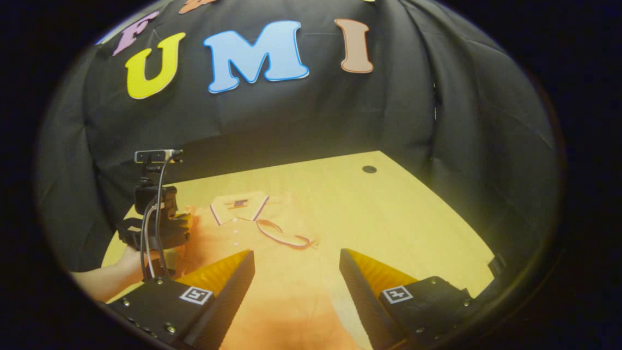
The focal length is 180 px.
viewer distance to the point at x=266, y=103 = 21.3 inches
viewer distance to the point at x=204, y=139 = 21.4 inches
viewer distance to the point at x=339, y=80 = 21.6 inches
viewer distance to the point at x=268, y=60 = 18.2 inches
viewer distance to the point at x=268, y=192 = 20.5 inches
